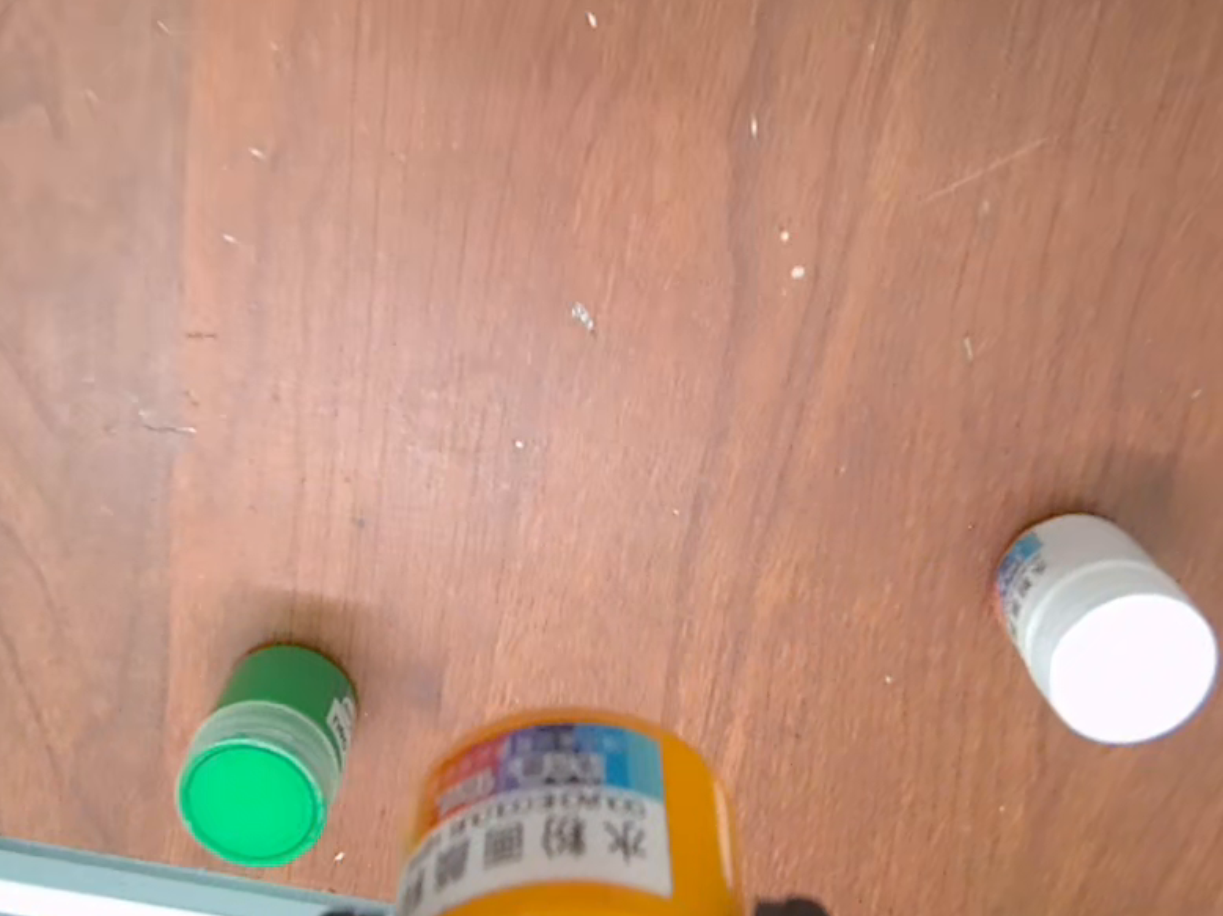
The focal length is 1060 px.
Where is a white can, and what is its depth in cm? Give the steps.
Location: (1110, 635)
Edges: (1032, 672), (1175, 582)
Span in the image = √((1175 - 1032)² + (672 - 582)²) = 169 px
Real span ≈ 3.2 cm
Distance from the camera = focal length × real span / span in the image = 1060 × 3.2 / 169 = 20.1 cm
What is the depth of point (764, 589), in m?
0.25
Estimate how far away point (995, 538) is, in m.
0.24
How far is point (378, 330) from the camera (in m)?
0.23
